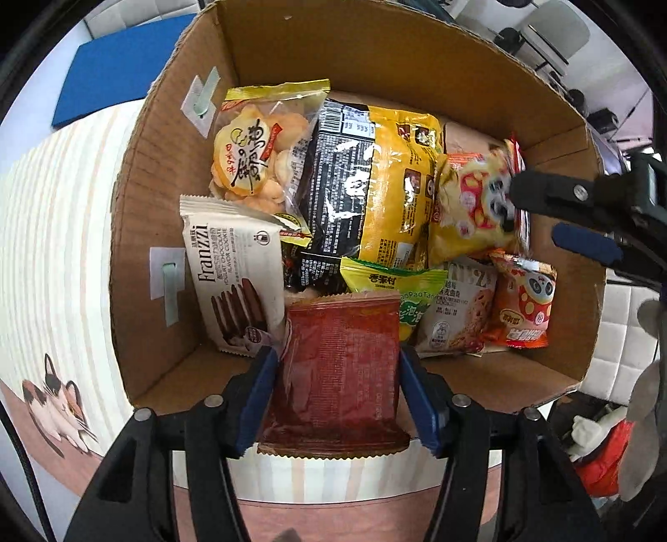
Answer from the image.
Pixel (273,114) sits 0.136 meters from the camera.
Pixel (344,251) sits 0.163 meters from the camera.
Pixel (467,89) sits 0.151 meters from the camera.
Pixel (387,132) sits 0.162 meters from the camera.
Pixel (419,116) sits 0.175 meters from the camera.
Pixel (296,81) sits 0.171 meters from the camera.
